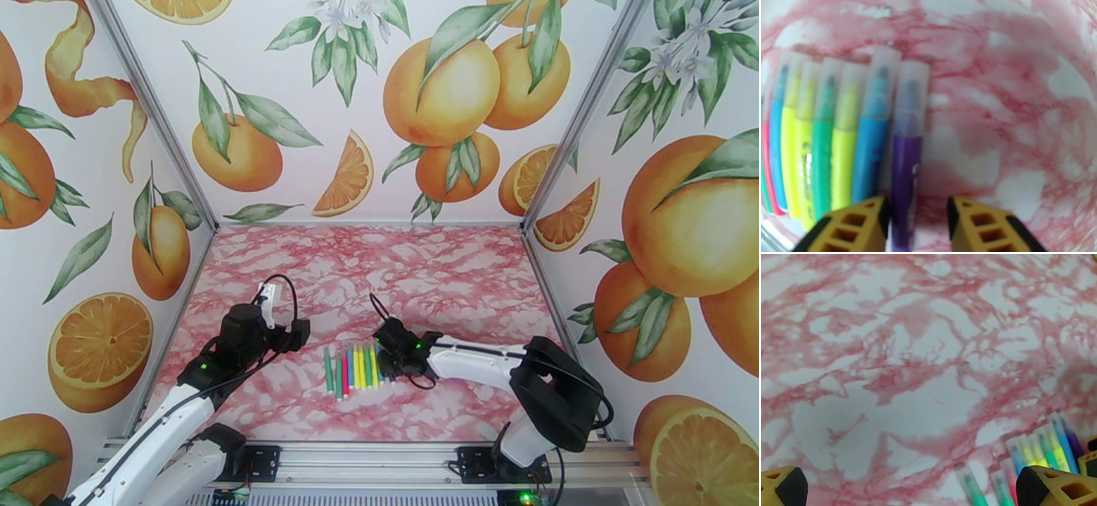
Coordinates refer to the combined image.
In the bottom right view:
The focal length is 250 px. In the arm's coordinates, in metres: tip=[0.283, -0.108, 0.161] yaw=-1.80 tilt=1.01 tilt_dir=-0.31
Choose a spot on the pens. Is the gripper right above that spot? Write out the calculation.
Pens: at (1036, 453)
Spot straight below the gripper: (893, 489)
Error right in the image ~ 0.167 m
Error up in the image ~ 0.030 m
Image right, in the arm's axes = (cos(yaw), sin(yaw)) = (cos(-1.80), sin(-1.80)) = (-0.227, -0.974)
Image up, in the arm's axes = (-sin(yaw), cos(yaw)) = (0.974, -0.227)
Move = error right * image right + error up * image up = 0.167 * (-0.227, -0.974) + 0.030 * (0.974, -0.227) = (-0.009, -0.169) m
Goal = tip + move = (0.283, -0.108) + (-0.009, -0.169) = (0.274, -0.277) m
Distance to move = sqrt((-0.009)**2 + (-0.169)**2) = 0.169 m
Lined up (within 0.02 m)? 0.169 >= 0.02, so no
